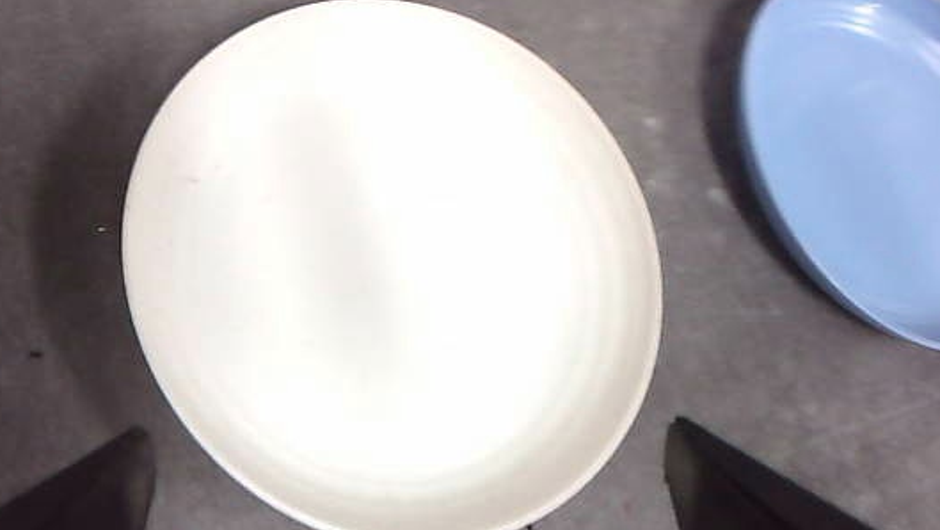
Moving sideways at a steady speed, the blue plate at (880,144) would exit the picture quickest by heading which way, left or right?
right
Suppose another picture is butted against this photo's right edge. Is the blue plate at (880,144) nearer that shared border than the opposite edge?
yes
